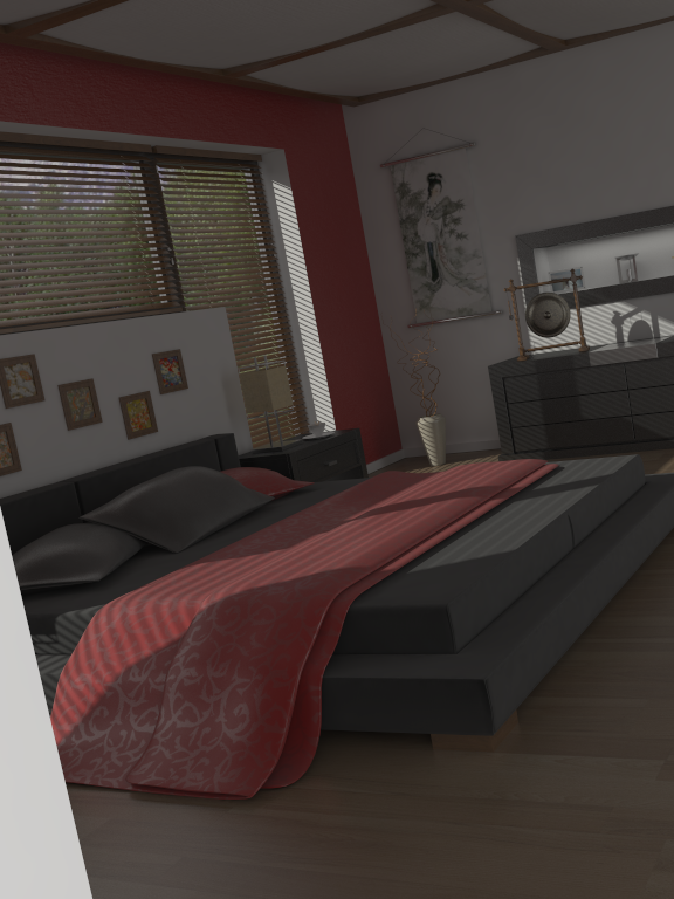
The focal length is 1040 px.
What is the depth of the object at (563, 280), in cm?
670.5
